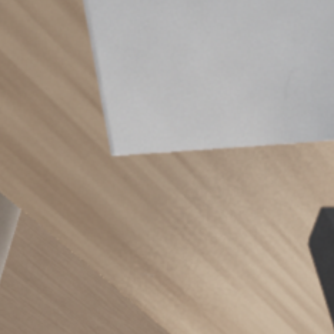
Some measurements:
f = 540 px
Point (53, 36) sits 17.0 cm from the camera.
For point (164, 133) versus point (50, 133), the deeper object is point (50, 133).
Point (29, 150) is at a depth of 19.9 cm.
In this image, the depth of point (22, 126) is roughly 19.2 cm.
